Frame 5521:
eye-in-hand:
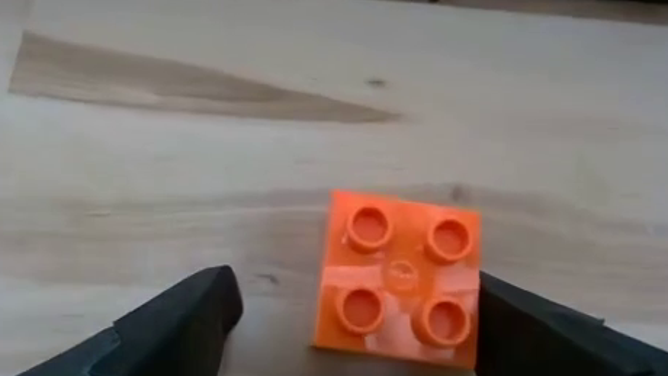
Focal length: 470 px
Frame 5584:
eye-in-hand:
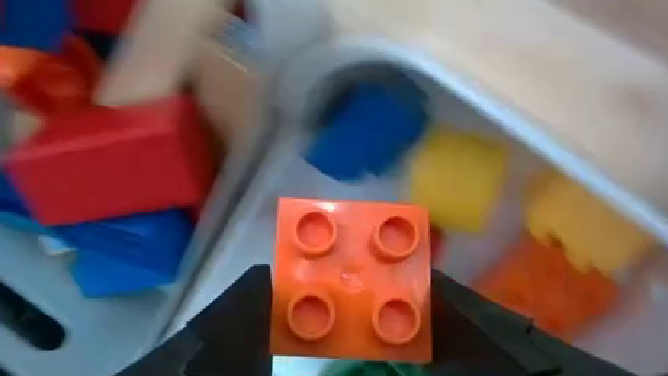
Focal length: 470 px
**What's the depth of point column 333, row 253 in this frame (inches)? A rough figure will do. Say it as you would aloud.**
Four inches

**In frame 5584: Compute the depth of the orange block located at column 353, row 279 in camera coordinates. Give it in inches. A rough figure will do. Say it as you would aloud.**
Four inches

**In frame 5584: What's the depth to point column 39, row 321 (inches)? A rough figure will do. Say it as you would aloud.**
Nine inches

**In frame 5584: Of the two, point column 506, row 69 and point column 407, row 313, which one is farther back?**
Point column 506, row 69

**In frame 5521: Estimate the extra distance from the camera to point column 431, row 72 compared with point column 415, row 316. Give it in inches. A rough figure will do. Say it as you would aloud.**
Two inches

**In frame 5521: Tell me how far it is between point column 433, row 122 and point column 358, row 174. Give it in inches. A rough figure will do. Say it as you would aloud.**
One inch

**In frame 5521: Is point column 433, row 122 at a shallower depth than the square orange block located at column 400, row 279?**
No

